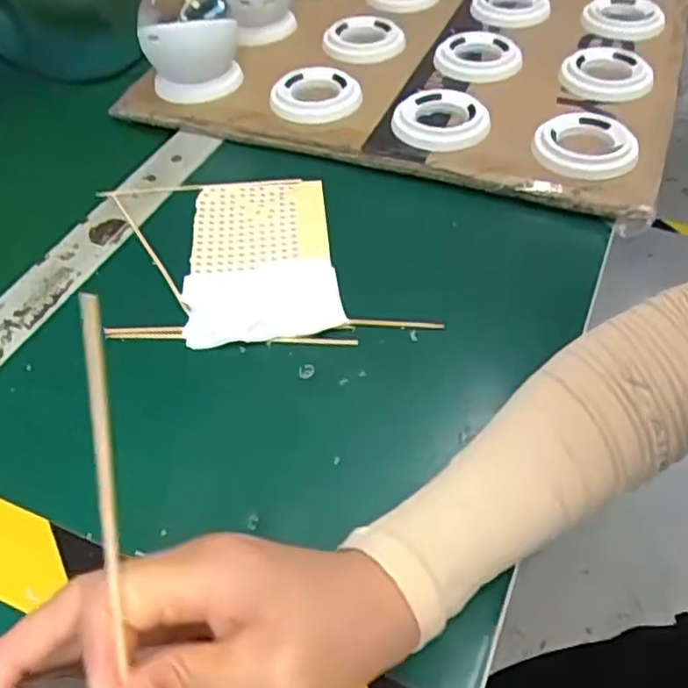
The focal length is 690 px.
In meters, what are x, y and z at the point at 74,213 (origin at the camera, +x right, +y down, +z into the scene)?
(-0.293, -0.141, 0.747)

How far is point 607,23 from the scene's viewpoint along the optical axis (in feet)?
2.126

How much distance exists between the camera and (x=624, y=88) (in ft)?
1.863

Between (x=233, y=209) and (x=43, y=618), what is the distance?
32.7 cm

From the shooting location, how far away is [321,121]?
55.3 centimetres

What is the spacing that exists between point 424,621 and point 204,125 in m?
0.448

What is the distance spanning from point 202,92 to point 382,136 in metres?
0.171

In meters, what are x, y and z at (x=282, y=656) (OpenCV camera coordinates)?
(-0.018, 0.093, 0.204)

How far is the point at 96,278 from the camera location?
448 millimetres

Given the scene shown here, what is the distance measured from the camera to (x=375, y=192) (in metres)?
0.507

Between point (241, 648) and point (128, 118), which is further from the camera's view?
point (128, 118)

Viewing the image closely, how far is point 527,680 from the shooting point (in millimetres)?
466

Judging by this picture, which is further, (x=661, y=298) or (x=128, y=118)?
(x=128, y=118)

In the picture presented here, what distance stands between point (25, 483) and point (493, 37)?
556 mm

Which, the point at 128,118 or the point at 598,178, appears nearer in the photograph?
the point at 598,178

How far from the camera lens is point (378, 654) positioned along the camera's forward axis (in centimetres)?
23.2

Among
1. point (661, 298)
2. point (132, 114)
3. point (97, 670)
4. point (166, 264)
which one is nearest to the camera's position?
point (97, 670)

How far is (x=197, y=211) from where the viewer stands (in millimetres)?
486

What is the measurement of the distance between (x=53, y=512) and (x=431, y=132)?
1.177ft

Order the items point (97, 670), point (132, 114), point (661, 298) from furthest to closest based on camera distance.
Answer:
point (132, 114), point (661, 298), point (97, 670)

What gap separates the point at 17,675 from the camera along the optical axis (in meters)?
0.214

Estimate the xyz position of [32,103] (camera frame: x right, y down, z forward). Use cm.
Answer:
(-29.6, -22.9, 65.4)

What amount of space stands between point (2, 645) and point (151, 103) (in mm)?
475
